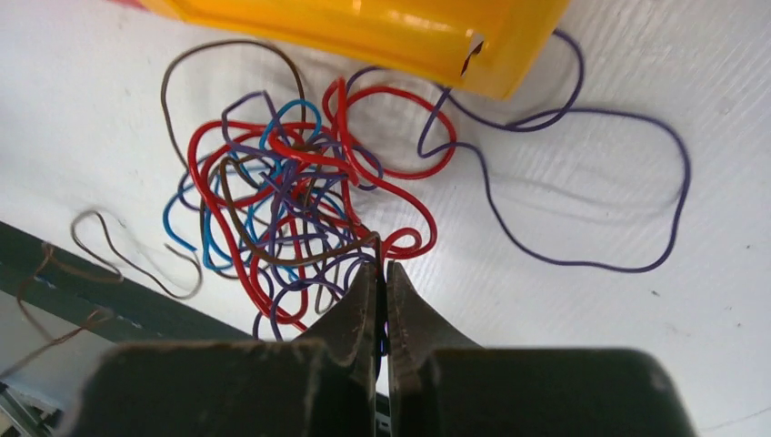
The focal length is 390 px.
1. Looking down the gripper's axis, how far ahead of the tips is the yellow bin at 364,27? Answer in a sentence.
I'd say 1.0 in.
2. Hey, is the hand aimed at the yellow bin at 364,27 to within about 1 in?
No.
